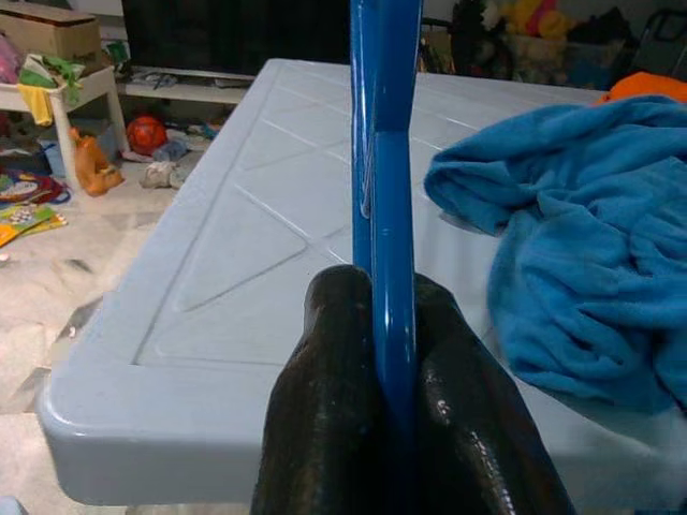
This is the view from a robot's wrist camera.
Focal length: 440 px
**Which is further into the scene, the spot at 630,175 or the spot at 218,433? Use a full sentence.**
As for the spot at 630,175 and the spot at 218,433, the farther away is the spot at 630,175.

**distance from camera to the spot at 493,264? Use cm. Use a full sentence.**
Looking through the camera, the spot at 493,264 is about 24.9 cm away.

**How far are the spot at 570,166 and the spot at 630,175 from each other? Use cm. Use a full sentence.**
Taking depth into account, the spot at 570,166 and the spot at 630,175 are 4.3 cm apart.

**What's the camera's distance to the spot at 516,406? Use cm. Use a full sentence.**
Along the camera's viewing axis, the spot at 516,406 is 6.0 cm out.

**From the camera's point of view, which is nearer: the spot at 238,315 or the spot at 589,137? Use a full sentence.**
Between the spot at 589,137 and the spot at 238,315, the nearer to the camera turns out to be the spot at 238,315.

